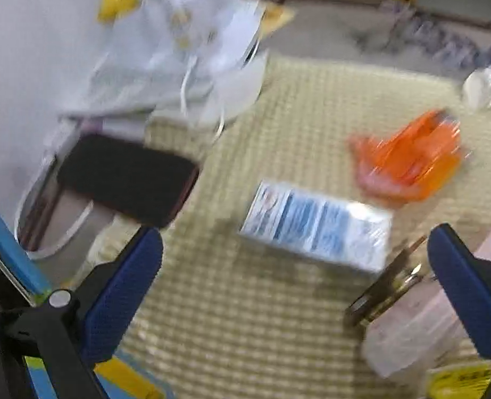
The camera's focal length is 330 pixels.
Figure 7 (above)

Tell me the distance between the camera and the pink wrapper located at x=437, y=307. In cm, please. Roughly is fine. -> 18 centimetres.
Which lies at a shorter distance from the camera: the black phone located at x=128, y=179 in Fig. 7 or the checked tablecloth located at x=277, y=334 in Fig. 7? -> The checked tablecloth.
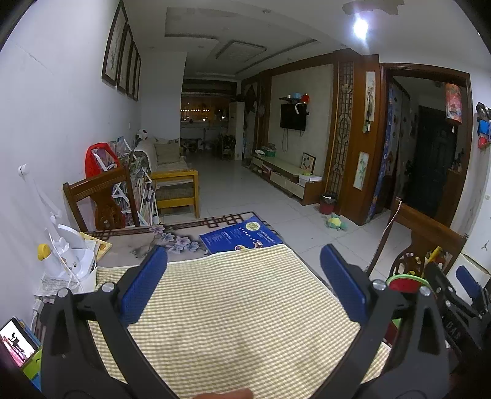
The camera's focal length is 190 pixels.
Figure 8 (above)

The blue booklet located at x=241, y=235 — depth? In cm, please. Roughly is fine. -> 69 centimetres.
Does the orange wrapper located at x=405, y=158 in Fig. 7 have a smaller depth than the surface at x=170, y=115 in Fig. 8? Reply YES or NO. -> YES.
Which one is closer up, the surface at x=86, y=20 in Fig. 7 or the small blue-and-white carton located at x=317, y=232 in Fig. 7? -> The small blue-and-white carton located at x=317, y=232 in Fig. 7.
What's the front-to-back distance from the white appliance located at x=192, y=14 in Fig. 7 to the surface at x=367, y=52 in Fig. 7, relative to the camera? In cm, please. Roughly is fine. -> 11 centimetres.
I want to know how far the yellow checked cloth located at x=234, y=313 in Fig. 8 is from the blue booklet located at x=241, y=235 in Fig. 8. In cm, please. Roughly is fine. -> 33 centimetres.
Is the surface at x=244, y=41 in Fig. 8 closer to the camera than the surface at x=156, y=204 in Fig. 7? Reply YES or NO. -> NO.
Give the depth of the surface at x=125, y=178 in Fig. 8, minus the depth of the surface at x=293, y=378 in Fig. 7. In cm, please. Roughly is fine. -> 68 centimetres.
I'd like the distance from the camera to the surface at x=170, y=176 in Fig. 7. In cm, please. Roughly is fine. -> 32 centimetres.
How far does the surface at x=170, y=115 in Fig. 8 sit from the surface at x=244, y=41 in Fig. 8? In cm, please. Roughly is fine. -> 195 centimetres.
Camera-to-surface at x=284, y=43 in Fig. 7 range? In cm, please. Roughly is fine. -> 44 centimetres.
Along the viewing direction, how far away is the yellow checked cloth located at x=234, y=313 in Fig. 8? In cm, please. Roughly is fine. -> 39 centimetres.
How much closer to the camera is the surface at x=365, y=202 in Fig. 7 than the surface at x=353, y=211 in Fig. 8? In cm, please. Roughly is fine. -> 202 centimetres.
